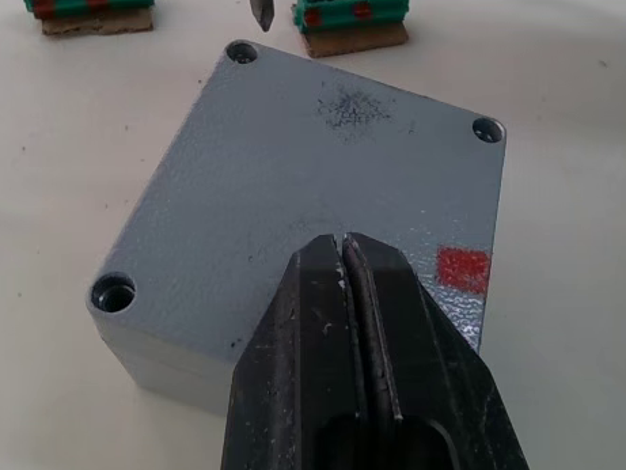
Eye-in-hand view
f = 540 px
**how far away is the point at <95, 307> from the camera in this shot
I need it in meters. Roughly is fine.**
Around 0.10 m

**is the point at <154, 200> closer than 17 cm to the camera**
Yes

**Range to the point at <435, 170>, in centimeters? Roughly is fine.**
Around 12 cm

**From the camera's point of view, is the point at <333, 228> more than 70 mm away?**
Yes

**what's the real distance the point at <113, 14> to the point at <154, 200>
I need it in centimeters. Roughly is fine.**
Around 13 cm

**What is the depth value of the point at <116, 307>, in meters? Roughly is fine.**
Around 0.10 m

